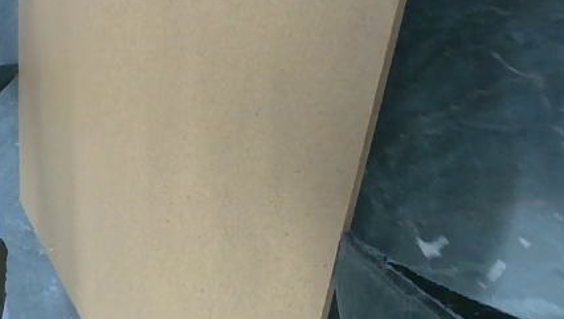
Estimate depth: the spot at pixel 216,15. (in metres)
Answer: Its depth is about 0.212 m.
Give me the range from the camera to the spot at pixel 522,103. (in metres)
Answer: Close to 0.184 m.
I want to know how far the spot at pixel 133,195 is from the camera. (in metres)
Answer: 0.281 m or so.
